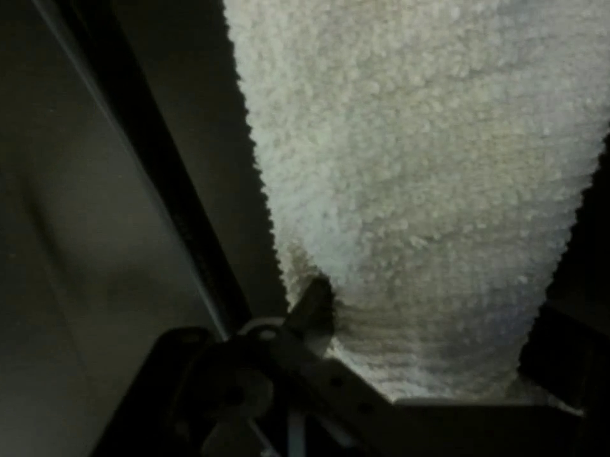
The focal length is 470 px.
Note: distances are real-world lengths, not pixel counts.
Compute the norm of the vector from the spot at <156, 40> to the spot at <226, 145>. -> ~0.038 m
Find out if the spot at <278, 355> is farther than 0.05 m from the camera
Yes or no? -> yes
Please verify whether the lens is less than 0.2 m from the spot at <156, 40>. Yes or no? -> yes
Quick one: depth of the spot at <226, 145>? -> Around 0.155 m.
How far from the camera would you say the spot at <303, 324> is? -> Around 0.119 m.
